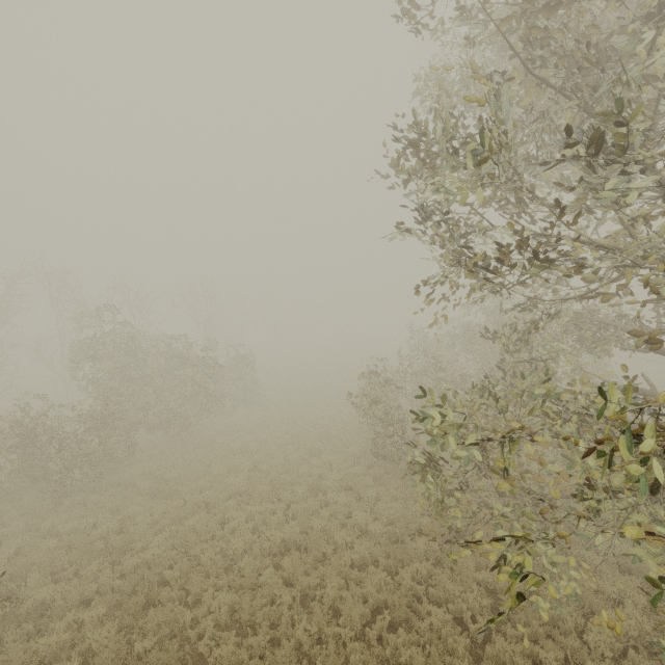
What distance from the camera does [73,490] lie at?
14211 mm

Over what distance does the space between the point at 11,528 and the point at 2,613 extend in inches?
220

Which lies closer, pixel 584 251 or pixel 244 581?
pixel 584 251

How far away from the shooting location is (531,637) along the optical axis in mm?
7258

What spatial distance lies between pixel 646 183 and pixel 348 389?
24.6m

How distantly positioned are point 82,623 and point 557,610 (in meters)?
10.7

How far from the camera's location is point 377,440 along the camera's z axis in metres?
13.3

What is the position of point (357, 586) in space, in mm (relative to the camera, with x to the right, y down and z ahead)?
(665, 6632, 8680)

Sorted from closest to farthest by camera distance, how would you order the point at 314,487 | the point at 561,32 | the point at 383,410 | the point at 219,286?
the point at 561,32
the point at 314,487
the point at 383,410
the point at 219,286

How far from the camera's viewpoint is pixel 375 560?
976 centimetres

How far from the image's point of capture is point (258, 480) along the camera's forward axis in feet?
44.8

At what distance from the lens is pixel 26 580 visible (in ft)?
32.0

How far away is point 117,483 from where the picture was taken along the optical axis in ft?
49.4

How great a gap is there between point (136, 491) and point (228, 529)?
5283mm

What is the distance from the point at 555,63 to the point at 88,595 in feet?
49.3

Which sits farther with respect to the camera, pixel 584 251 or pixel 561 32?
pixel 561 32

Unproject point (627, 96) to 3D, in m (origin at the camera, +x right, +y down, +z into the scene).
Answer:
(3.78, -3.04, 4.27)

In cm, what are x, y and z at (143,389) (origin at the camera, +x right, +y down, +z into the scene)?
(-989, 297, 1744)

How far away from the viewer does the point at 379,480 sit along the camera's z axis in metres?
14.1

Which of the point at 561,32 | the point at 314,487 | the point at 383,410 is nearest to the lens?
the point at 561,32

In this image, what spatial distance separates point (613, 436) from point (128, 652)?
36.3 feet

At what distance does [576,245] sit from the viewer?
363 centimetres

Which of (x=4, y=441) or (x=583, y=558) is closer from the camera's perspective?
(x=583, y=558)
